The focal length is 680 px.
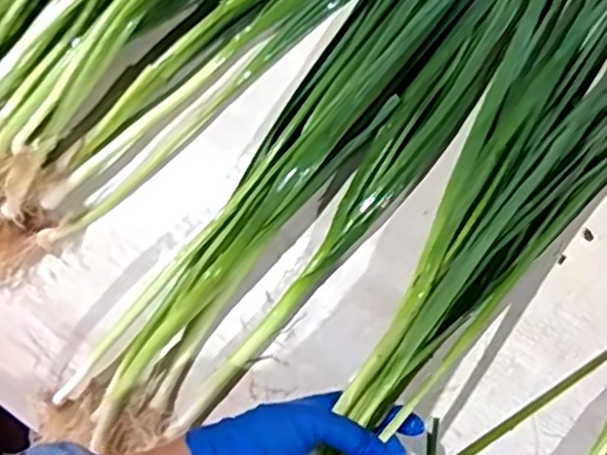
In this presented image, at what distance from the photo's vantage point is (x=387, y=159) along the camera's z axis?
0.593 m

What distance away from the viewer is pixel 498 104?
22.92 inches

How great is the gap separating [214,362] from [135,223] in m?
0.147

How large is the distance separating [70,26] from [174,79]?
9.2 centimetres

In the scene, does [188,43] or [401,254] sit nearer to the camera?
[401,254]

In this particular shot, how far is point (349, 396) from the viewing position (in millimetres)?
498

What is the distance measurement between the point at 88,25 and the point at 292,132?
195 millimetres

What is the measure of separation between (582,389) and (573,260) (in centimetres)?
10.7

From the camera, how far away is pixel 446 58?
60.9cm

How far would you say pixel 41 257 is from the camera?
0.637 meters

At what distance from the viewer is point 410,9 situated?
2.019 feet

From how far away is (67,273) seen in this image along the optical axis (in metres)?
0.633

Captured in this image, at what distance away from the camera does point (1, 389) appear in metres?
0.608

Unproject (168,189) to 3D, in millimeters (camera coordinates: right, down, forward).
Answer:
(-116, -33, 639)

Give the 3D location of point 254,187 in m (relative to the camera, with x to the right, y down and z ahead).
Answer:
(-0.038, -0.033, 0.593)

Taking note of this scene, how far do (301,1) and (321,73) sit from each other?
3.41 inches

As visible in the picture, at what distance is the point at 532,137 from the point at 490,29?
12.0cm

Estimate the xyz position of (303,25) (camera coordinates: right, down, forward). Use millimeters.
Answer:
(4, -189, 659)

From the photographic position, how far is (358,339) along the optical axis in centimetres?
56.6
